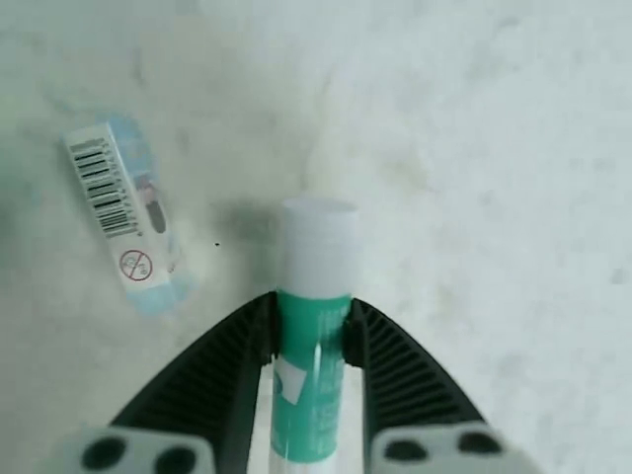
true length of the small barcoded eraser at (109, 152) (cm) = 5.9
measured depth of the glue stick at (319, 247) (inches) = 4.6
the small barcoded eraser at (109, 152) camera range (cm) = 12.8
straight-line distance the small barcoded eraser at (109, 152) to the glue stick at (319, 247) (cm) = 6.7
